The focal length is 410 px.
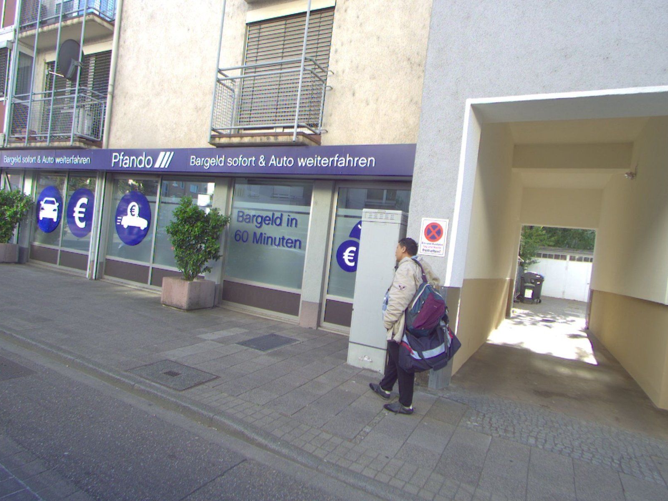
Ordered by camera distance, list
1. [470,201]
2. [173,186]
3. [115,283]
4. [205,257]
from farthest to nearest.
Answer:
[173,186] > [115,283] > [205,257] > [470,201]

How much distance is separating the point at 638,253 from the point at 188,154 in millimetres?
8043

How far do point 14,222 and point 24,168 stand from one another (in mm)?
1413

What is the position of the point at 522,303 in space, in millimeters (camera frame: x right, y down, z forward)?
(8953, 2435, 19750)

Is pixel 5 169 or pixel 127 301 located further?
pixel 5 169

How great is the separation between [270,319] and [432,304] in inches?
168

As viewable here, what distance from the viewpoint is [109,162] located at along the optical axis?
879 centimetres

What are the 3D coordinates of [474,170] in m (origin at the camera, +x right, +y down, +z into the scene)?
(1.59, -0.87, 4.75)

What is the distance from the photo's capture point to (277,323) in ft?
23.2

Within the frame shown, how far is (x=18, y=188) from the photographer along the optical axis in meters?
11.4

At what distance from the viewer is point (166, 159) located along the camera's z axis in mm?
8014

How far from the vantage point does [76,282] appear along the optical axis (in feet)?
29.6

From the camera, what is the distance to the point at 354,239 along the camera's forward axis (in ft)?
22.0

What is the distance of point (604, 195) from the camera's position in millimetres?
12580

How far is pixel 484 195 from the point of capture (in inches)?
239

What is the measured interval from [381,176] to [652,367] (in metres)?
4.42

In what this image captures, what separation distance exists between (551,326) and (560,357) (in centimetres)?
555

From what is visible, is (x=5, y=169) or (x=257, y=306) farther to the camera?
(x=5, y=169)

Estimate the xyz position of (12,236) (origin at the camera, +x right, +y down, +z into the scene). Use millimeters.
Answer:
(-8476, -346, 10674)

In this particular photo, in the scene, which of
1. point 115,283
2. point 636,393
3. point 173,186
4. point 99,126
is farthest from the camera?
point 173,186

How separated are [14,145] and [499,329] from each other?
1299 centimetres

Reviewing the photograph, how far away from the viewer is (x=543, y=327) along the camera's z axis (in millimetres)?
11896

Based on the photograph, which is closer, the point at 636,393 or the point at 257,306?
the point at 636,393
